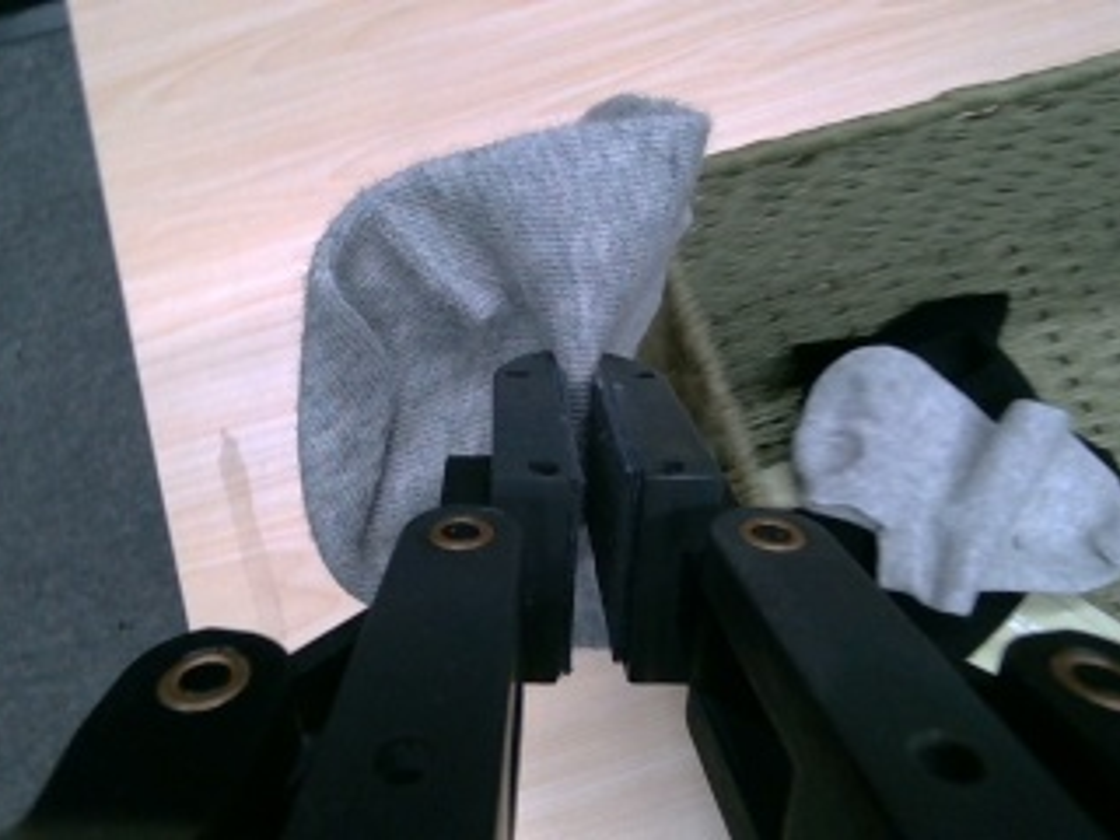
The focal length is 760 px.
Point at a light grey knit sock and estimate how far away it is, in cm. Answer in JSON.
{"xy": [491, 257], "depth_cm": 12.9}
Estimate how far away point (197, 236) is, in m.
0.341
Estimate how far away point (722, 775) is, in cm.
7.7
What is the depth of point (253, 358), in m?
0.327
